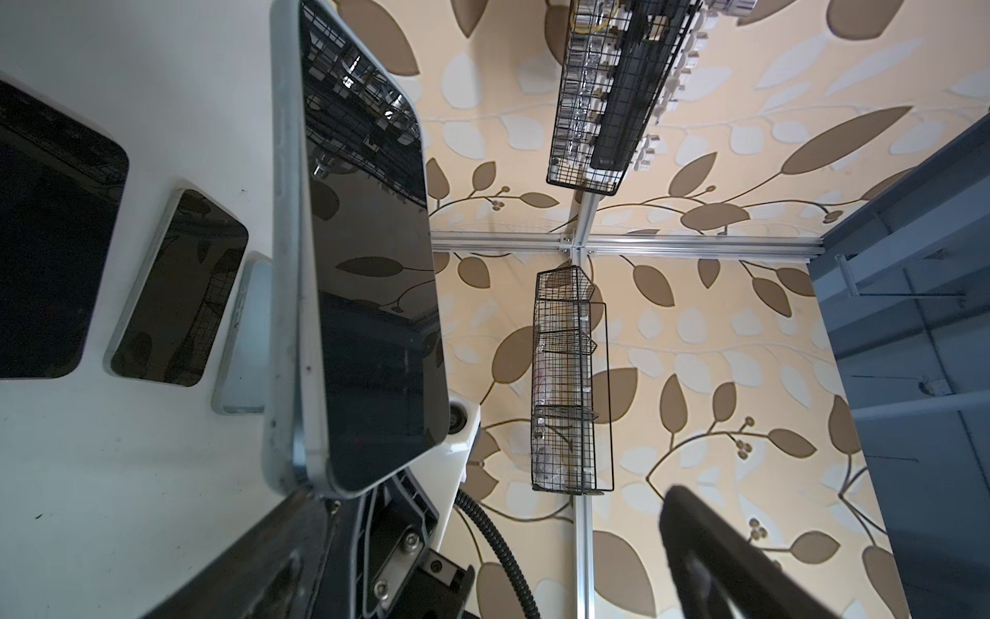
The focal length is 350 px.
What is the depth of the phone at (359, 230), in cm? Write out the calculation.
Real size ≈ 14.3 cm
Opposite edges: (354, 495), (363, 44)
Apparent size = √((363 - 354)² + (495 - 44)²) = 451 px
Distance = focal length · real size / apparent size = 350 · 14.3 / 451 = 11.1 cm
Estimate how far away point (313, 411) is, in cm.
8.9
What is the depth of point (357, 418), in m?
0.102
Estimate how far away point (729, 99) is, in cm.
50.4
